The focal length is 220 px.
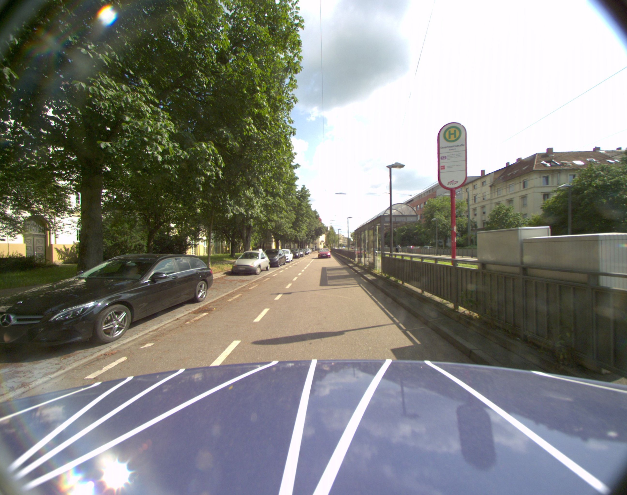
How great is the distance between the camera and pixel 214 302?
7339mm

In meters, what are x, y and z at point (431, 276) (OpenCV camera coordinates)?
(2.71, 0.61, 5.08)

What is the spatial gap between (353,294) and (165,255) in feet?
92.2

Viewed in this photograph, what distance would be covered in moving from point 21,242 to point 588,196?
166 feet

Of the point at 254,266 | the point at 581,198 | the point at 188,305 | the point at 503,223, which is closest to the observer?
the point at 188,305

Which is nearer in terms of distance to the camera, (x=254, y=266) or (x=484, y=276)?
(x=484, y=276)

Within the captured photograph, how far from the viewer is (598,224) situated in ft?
70.2

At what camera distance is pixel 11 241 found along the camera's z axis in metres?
16.9

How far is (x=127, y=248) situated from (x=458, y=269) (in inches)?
1217

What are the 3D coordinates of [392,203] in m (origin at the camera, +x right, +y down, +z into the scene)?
(3.06, -1.84, 8.70)

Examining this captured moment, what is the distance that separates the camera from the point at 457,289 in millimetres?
4060

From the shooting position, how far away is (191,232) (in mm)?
26061

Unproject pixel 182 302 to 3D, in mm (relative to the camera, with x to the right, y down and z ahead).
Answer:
(-3644, 1448, 6064)

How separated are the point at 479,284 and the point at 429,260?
857 inches

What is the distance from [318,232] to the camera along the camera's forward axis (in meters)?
67.7

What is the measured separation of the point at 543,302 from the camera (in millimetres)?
2496

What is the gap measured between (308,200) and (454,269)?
118ft

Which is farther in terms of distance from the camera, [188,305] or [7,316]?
[188,305]

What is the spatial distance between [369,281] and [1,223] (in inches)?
1011

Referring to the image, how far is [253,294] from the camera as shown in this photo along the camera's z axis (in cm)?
831

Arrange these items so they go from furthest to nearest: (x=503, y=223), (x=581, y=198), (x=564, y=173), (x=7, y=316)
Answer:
(x=564, y=173), (x=503, y=223), (x=581, y=198), (x=7, y=316)

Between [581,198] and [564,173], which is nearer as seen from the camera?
[581,198]

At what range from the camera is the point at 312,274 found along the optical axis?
1338 cm
